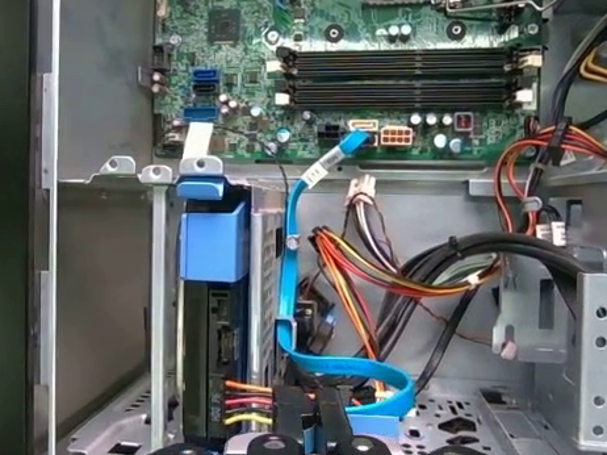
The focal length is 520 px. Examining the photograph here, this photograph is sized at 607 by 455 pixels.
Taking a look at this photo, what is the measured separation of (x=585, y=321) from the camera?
181mm

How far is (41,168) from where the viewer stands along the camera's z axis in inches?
7.61

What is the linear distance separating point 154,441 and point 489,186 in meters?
0.239

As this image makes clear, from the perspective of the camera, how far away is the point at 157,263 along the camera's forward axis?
0.204 m

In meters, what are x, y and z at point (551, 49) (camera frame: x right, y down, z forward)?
(0.152, -0.110, 0.324)

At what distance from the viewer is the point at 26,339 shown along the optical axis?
7.53 inches

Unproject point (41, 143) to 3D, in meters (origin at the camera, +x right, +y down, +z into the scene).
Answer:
(-0.101, -0.032, 0.193)

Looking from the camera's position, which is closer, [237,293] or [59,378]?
[237,293]

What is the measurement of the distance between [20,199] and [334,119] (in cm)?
19.7

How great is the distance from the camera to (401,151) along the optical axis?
1.072 ft

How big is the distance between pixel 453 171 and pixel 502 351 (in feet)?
0.369

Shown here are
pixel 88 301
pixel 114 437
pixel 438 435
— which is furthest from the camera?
pixel 438 435

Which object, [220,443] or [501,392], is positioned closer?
[220,443]

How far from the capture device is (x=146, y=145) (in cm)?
34.0

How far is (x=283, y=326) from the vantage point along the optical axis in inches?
10.47

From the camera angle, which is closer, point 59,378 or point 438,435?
point 59,378

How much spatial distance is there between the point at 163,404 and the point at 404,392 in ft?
0.314

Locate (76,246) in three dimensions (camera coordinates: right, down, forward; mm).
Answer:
(-114, 10, 255)

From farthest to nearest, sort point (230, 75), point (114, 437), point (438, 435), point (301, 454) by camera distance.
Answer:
point (230, 75)
point (438, 435)
point (114, 437)
point (301, 454)

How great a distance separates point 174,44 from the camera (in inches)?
13.20

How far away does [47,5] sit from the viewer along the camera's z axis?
18.9 cm

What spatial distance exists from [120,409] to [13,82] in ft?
0.525

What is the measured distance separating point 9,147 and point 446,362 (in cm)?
28.1
